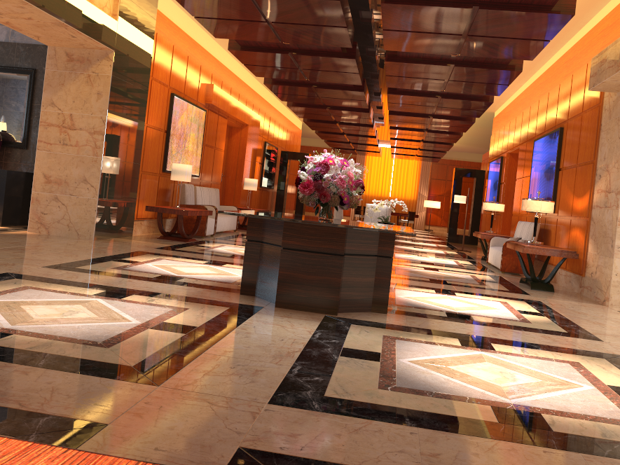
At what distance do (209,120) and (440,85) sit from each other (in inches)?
204

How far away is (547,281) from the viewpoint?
8.82 meters

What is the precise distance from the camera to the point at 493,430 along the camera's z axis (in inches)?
109

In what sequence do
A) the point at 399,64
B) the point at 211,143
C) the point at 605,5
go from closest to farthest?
1. the point at 605,5
2. the point at 399,64
3. the point at 211,143

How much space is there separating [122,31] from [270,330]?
20.9 ft

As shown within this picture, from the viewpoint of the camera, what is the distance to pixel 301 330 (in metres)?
4.39

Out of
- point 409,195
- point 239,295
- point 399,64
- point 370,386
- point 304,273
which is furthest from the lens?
point 409,195

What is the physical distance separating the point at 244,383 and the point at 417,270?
6.92 metres

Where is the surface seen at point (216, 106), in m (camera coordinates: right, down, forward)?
(-2.08, -2.78, 13.59)

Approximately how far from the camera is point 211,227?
1159cm

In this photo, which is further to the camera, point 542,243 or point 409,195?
point 409,195

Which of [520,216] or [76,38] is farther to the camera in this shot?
[520,216]

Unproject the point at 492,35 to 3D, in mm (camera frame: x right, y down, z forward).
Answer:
(2356, -2550, 7913)

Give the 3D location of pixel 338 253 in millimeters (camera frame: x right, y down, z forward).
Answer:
(233, 166, 5066)

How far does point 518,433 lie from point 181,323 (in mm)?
2267

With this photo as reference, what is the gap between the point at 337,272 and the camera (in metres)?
5.07

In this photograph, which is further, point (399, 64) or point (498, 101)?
point (498, 101)

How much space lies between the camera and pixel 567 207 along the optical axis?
9.76 m

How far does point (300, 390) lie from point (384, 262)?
254 centimetres

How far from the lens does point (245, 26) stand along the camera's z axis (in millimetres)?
8743

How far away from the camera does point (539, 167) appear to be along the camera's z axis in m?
11.7

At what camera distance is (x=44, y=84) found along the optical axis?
8.92 m

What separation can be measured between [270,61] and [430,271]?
4596 mm
